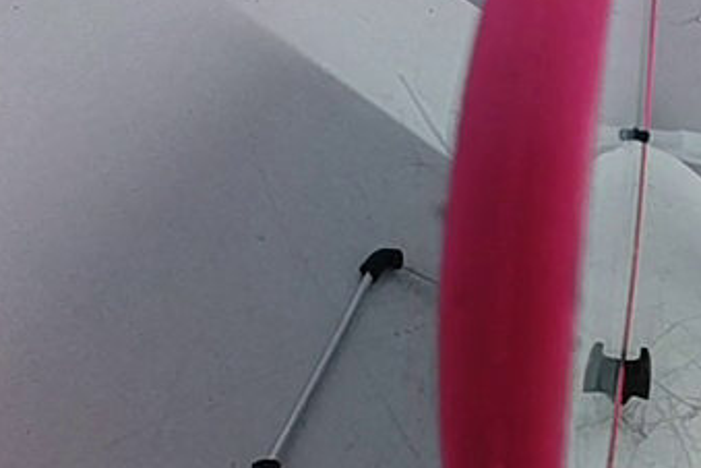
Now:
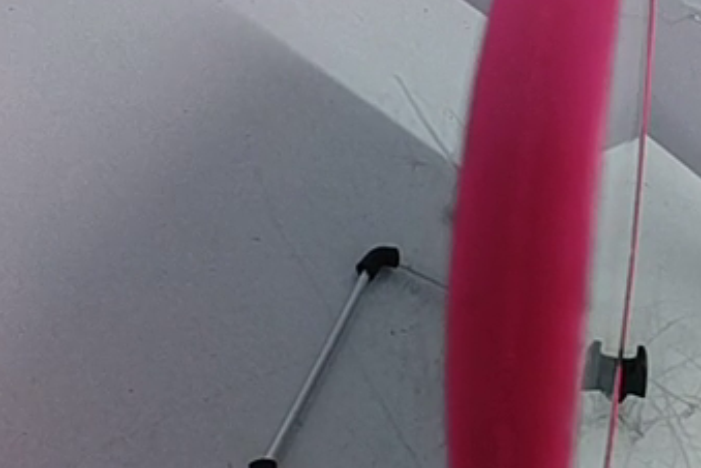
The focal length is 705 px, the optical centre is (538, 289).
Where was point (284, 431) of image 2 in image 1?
[287, 431]
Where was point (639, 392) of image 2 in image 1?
[643, 393]
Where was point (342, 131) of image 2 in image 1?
[346, 131]
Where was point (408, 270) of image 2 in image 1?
[411, 271]
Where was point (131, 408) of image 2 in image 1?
[134, 408]
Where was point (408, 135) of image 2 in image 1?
[412, 136]
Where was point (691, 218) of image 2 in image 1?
[695, 220]
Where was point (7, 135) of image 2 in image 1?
[11, 133]
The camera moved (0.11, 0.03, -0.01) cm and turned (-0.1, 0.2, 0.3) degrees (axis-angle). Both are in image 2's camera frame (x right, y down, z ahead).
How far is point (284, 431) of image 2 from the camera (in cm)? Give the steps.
In image 1: (287, 431)
Lens distortion: too large to triangulate
Depth by eye ≈ 28.5 cm
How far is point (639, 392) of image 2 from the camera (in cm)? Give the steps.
In image 1: (643, 393)
Lens distortion: small
Without the rotation = (643, 393) rotated by (0.1, -0.2, -0.3) degrees = (641, 391)
Disparity in x = 641 - 639 = 2 px, too small to triangulate
Depth by eye ≈ 42.2 cm
